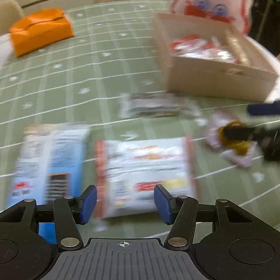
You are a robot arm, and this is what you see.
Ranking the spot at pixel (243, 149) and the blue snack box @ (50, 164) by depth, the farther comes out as the spot at pixel (243, 149).
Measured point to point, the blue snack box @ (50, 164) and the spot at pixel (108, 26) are 39 cm apart.
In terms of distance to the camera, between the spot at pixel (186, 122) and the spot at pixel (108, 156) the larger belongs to the spot at pixel (186, 122).
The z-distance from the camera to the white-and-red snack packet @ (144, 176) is 17 cm.
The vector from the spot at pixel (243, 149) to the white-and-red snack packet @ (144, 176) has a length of 13 cm.
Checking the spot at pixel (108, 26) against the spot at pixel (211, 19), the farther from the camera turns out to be the spot at pixel (108, 26).
